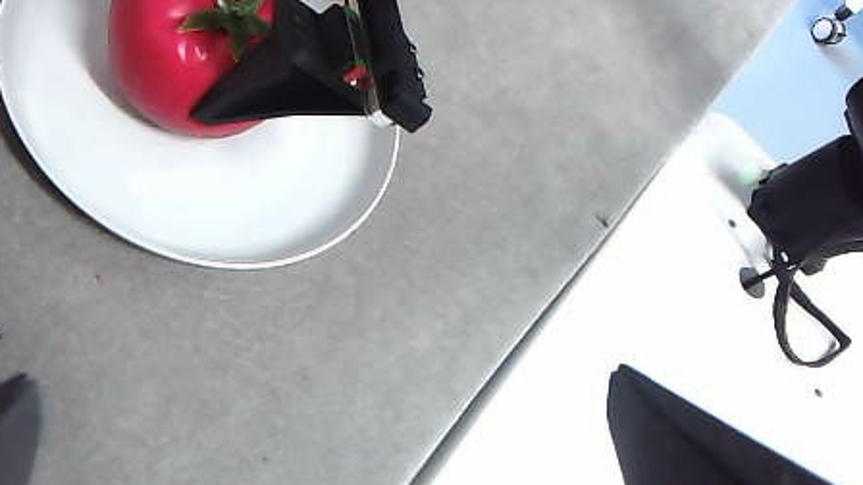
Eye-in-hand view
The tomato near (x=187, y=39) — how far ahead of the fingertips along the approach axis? 0.243 meters.
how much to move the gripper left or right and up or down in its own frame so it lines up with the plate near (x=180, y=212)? Left 0.064 meters and down 0.071 meters.
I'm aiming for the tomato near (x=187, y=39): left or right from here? Left.
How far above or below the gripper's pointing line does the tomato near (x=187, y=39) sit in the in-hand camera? Up 0.003 meters.
